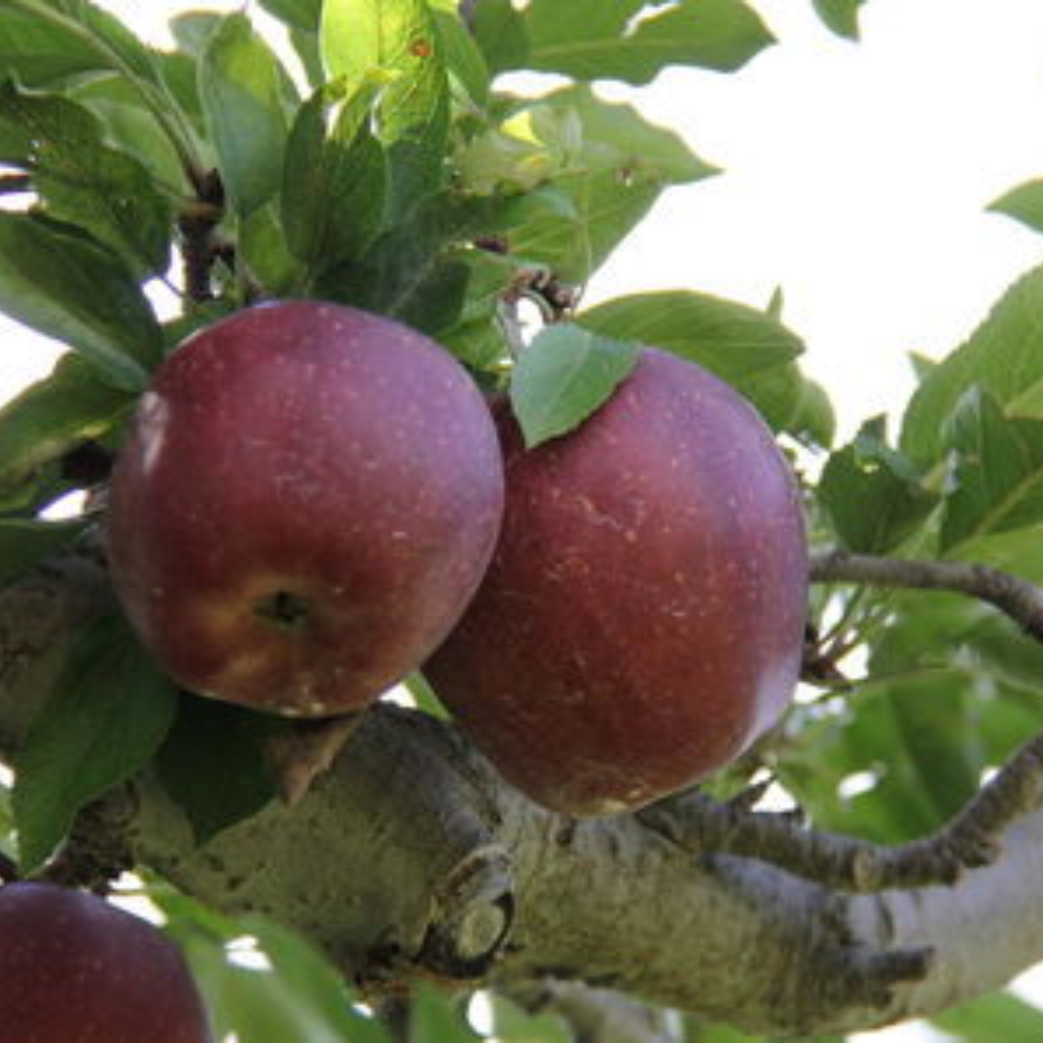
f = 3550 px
(1) Guess the length of the apple at (635,596).
(a) 0.047 m
(b) 0.079 m
(c) 0.133 m
(d) 0.222 m
Solution: b
(2) longest dimension the apple cluster at (467,554)
(a) 0.034 m
(b) 0.117 m
(c) 0.217 m
(d) 0.063 m
Solution: b
(3) How much distance lies between the apple cluster at (467,554) and the apple at (635,596), point to point?
(a) 0.009 m
(b) 0.019 m
(c) 0.079 m
(d) 0.039 m
Solution: d
